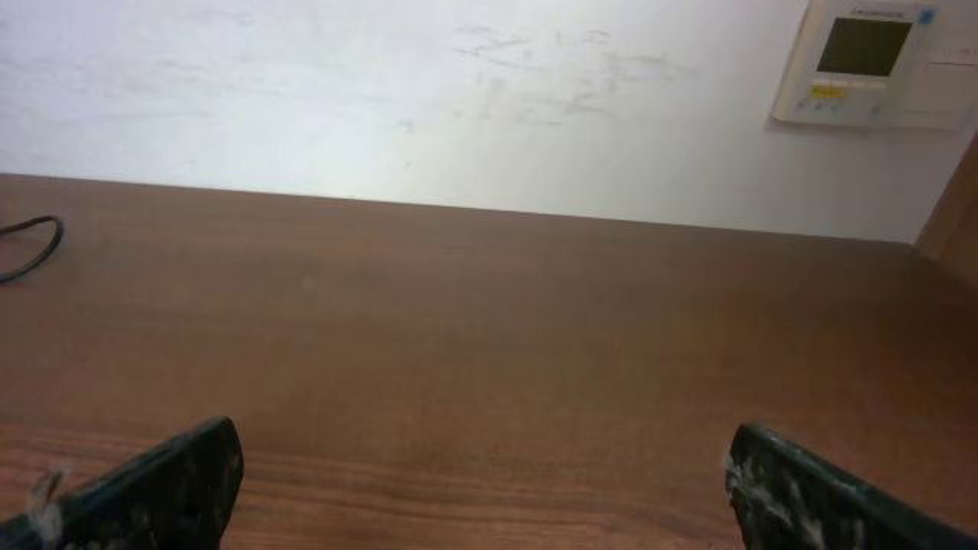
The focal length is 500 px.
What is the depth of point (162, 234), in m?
0.514
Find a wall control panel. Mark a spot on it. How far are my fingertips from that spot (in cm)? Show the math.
Where the fingertips would meet: pixel (483, 455), depth ~ 9.5 cm
Wall control panel: pixel (868, 61), depth ~ 52.9 cm
Forward = object depth - fingertip depth = 52.9 - 9.5 = 43.4 cm
Right of the fingertips ~ 41.4 cm
Down from the fingertips ~ -26.2 cm
Total distance = sqrt(forward**2 + right**2 + down**2) = sqrt(43.4**2 + 41.4**2 + (-26.2)**2) = 65.5 cm
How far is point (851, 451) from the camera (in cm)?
33.0
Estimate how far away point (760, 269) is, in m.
0.551
